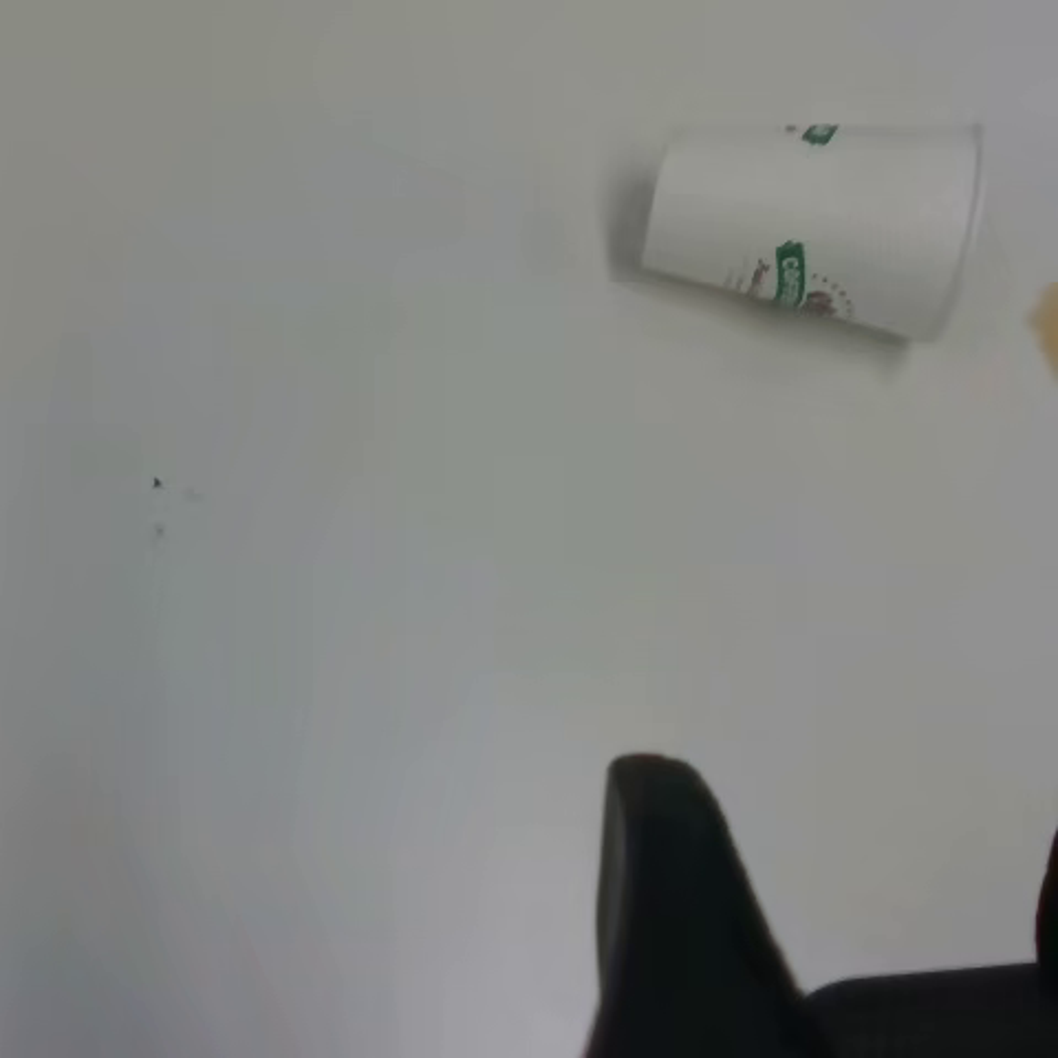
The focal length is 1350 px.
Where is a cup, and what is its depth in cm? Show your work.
Position in the image: (805, 228)
Edge pixels: (663, 163), (971, 240)
Apparent span = √((971 − 663)² + (240 − 163)²) = 317 px
True span ≈ 12.0 cm
Distance = focal length × true span / apparent span = 1350 × 12.0 / 317 = 51.1 cm
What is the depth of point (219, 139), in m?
0.611
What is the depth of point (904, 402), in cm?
56.6
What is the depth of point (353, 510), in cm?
54.2
